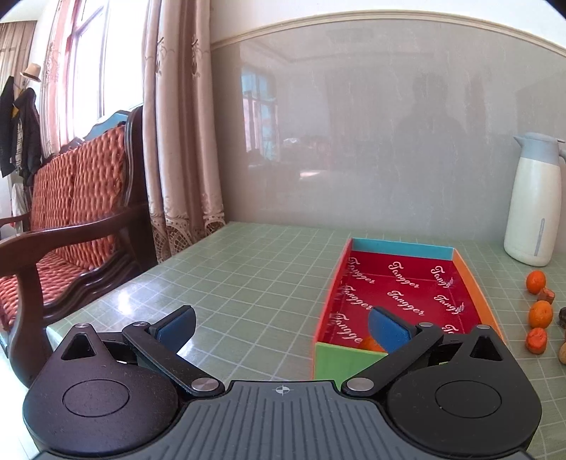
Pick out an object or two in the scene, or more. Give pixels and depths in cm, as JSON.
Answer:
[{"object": "shallow box", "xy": [402, 244], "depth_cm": 36.0}]

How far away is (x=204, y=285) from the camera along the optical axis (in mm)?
382

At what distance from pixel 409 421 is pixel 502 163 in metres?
0.64

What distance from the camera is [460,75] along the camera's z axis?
39.1 cm

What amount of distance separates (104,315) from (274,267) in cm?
27.6

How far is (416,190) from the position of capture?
0.53 m

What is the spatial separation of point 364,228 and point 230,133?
0.43 meters

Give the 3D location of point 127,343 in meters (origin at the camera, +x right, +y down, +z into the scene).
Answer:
(-0.056, 0.036, 0.079)

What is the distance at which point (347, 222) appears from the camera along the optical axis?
2.047 ft

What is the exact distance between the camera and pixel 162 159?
0.59m

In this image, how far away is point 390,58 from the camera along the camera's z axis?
17.65 inches

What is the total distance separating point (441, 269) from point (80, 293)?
2.689 feet

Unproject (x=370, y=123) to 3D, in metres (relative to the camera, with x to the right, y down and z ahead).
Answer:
(0.197, -0.272, 0.525)

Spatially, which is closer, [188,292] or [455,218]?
[188,292]

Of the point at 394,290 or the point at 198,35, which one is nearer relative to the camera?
the point at 394,290

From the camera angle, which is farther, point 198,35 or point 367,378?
point 198,35

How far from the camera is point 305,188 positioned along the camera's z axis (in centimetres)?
63.9

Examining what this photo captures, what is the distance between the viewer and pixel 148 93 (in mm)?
541
